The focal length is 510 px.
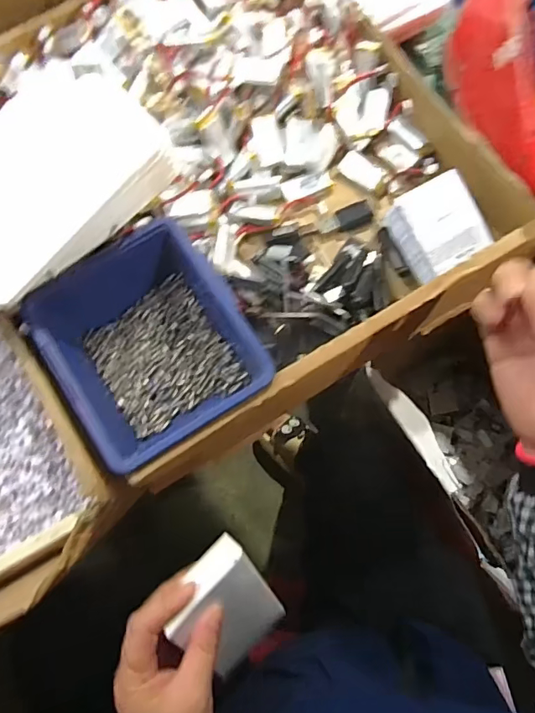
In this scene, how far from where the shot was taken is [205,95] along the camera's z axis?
1.365 ft

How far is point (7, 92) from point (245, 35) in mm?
196

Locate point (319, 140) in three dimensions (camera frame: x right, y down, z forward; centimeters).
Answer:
(4.2, -17.2, 42.6)

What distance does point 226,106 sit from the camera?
16.64 inches

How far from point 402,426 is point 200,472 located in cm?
52.1

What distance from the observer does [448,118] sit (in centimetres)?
40.4

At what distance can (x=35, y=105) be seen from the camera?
1.278 feet

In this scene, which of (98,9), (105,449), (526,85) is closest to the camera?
(105,449)

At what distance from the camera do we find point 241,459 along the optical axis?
112.1cm

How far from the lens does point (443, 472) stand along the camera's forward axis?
2.384 feet

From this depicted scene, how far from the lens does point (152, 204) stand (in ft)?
1.295

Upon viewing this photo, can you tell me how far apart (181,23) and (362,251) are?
9.51 inches

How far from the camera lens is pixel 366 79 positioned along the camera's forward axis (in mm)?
434

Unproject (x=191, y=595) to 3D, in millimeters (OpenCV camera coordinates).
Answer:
(-50, 158, 327)

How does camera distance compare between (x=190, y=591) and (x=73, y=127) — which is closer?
(x=190, y=591)

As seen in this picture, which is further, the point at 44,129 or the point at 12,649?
the point at 12,649

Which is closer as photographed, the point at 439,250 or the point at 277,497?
the point at 439,250

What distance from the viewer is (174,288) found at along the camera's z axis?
39.0cm

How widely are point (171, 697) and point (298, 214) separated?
0.362 metres

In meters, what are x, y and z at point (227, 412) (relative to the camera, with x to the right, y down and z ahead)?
(-0.026, 0.037, 0.331)

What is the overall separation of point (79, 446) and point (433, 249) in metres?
0.286

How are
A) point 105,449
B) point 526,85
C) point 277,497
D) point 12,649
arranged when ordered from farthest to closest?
1. point 277,497
2. point 12,649
3. point 526,85
4. point 105,449

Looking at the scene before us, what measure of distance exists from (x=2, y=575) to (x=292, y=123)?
0.400 meters
